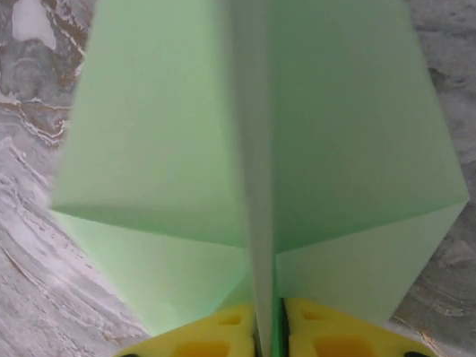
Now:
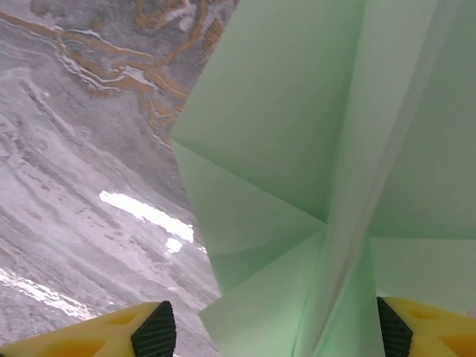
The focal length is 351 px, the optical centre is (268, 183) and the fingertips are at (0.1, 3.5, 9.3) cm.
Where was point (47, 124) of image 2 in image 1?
[30, 177]
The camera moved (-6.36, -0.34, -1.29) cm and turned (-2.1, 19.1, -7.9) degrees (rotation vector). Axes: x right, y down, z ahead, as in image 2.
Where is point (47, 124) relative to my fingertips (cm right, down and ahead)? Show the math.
Match in image 1: (30, 177)
Lens distortion: small
Corrected for the turn = (30, 177) rotated by (2.1, -19.1, 7.9) degrees = (-197, 104)
Shift in x = -197 - 47 = -244 px
Pixels from centre = -197 - 268 = -465 px
Depth = (focal length · move right - pixels from centre · move ahead) / shift = (351 · (-6.36) - (-465) · (-1.29)) / (-244) = (-2232.36 - 599.85) / (-244) = -2832.21 / (-244) = 11.6 cm
Right of the camera = (x - centre x) · depth / focal length = (47 - 268) · 11.6 / 351 = -7.3 cm
Down from the camera = (y - centre y) · depth / focal length = (124 - 183) · 11.6 / 351 = -1.9 cm
From the fingertips = (right, down, depth) - fingertips = (-7.3, -1.9, 11.6) - (0.1, 3.5, 9.3) = (-7.4, -5.4, 2.3) cm
If I closed now, would that point be between the fingertips? no
